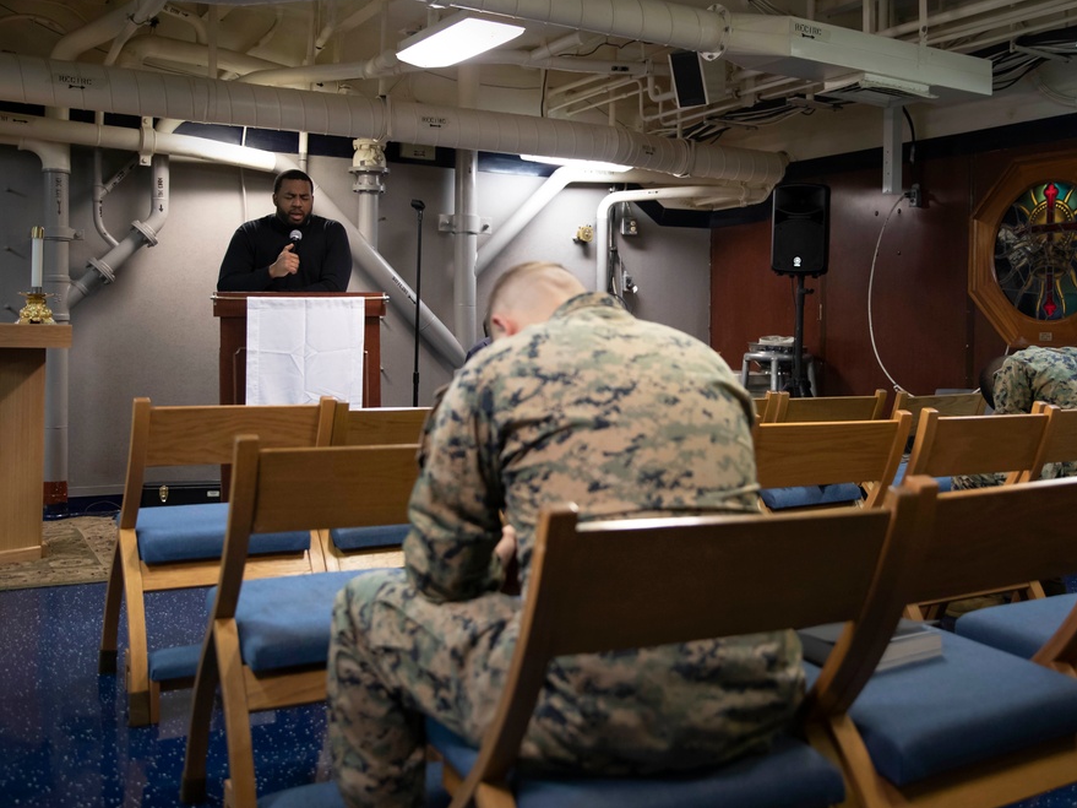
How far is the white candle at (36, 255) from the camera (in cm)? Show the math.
Edge pixels: (37, 226), (36, 292)
Real size ≈ 26.6 cm
Size in the image = √((37 − 36)² + (292 − 226)²) = 66 px
Focal length ≈ 1020 px
Depth = focal length × real size ÷ size in the image = 1020 × 26.6 ÷ 66 = 411.1 cm
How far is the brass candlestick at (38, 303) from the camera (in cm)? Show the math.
Edge pixels: (16, 322), (55, 322)
Real size ≈ 16.4 cm
Size in the image = 55 − 16 = 39 px
Depth = focal length × real size ÷ size in the image = 1020 × 16.4 ÷ 39 = 428.9 cm
